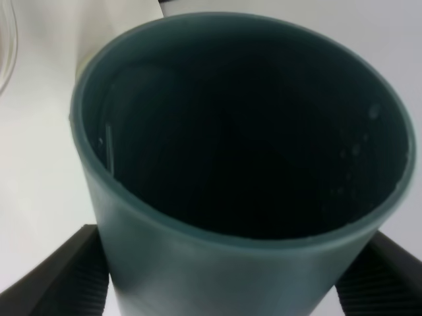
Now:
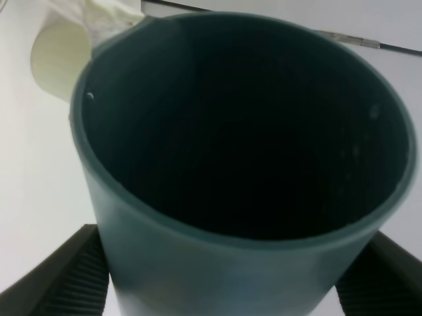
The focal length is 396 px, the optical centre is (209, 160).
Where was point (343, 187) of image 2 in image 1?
moved
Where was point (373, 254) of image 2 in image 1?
on the gripper
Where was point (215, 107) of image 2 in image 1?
[225, 89]
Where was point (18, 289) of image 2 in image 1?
on the gripper
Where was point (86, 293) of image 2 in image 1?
on the gripper
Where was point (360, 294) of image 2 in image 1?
on the gripper
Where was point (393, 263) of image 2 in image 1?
on the gripper
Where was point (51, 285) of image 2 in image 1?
on the gripper
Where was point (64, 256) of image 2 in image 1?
on the gripper
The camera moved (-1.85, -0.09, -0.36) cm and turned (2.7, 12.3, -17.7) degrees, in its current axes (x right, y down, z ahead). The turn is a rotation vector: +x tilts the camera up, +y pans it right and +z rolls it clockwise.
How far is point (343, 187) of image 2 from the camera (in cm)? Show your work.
Same point in image 1: it moved, so can't triangulate
Depth by eye ≈ 11.4 cm
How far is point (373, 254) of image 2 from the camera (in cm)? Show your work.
Same point in image 1: it moves with the camera, so can't triangulate
Depth by eye ≈ 10.7 cm
